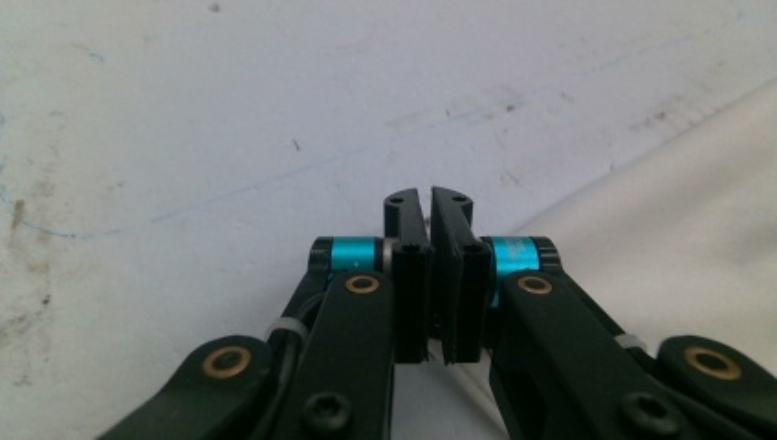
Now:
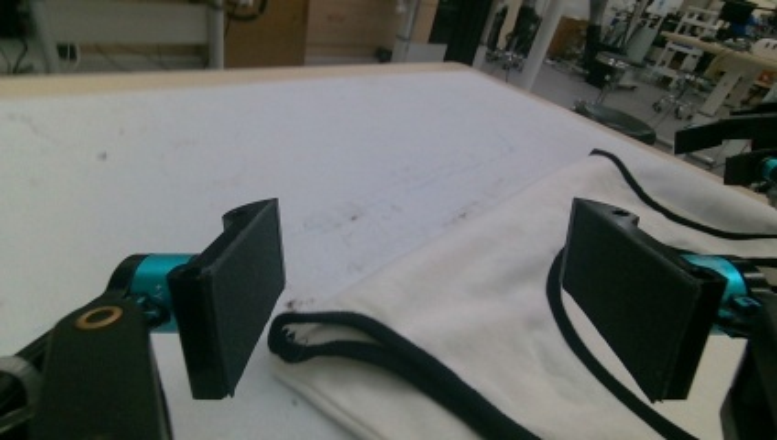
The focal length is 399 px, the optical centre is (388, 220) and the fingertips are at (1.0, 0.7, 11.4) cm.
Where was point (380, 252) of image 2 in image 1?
[544, 159]
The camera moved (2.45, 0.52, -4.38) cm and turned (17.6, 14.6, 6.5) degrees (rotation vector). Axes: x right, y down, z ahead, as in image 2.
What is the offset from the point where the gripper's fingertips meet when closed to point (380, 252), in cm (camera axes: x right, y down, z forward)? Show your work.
In image 1: (544, 159)
Lens distortion: small
Without the rotation = (544, 159) rotated by (-17.6, -14.6, -6.5) degrees = (434, 272)
Disparity in x = 434 - 380 = 54 px
Pixels from centre = 434 - 388 = 46 px
Depth = (focal length * move right - pixels from centre * move ahead) / disparity = (399 * 2.45 - 46 * (-4.38)) / 54 = (977.55 - (-201.48)) / 54 = 1179.03 / 54 = 21.8 cm
Right of the camera = (x - centre x) * depth / focal length = (380 - 388) * 21.8 / 399 = -0.4 cm
Down from the camera = (y - centre y) * depth / focal length = (252 - 220) * 21.8 / 399 = 1.7 cm
From the fingertips = (right, down, depth) - fingertips = (-0.4, 1.7, 21.8) - (1.0, 0.7, 11.4) = (-1.4, 1.0, 10.4) cm
Would closing now pinch that exact spot? no
